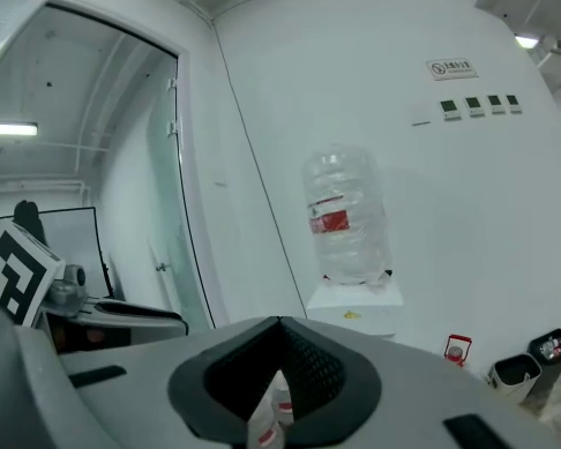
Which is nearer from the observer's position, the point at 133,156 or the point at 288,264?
the point at 288,264

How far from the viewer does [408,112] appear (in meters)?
0.565

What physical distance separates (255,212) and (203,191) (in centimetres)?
28.1

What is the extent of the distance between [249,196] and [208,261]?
1.248 ft

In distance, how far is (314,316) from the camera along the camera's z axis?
528 millimetres

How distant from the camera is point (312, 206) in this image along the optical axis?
0.573m

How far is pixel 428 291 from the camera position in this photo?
22.95 inches

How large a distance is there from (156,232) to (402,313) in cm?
161.5

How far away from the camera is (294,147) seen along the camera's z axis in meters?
0.776

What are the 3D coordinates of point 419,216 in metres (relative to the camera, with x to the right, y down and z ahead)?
(0.563, -0.033, 0.593)

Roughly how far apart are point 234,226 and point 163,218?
1.695 ft

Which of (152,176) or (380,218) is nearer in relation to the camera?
(380,218)

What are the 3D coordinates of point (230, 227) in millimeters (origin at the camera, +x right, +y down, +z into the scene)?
(-267, 19, 910)

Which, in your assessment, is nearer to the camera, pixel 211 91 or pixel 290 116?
pixel 290 116

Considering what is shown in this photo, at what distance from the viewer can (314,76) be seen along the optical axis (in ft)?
2.313

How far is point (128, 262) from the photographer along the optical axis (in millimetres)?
1707

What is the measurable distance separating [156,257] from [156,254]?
35 mm

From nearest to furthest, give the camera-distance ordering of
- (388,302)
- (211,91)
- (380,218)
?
(388,302) → (380,218) → (211,91)

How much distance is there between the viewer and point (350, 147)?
0.495m

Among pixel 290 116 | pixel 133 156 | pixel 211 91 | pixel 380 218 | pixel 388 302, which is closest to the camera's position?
pixel 388 302

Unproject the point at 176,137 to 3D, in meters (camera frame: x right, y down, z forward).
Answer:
(-0.527, -0.435, 0.753)

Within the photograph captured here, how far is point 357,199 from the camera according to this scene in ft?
1.570

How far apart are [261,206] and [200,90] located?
2.706 ft
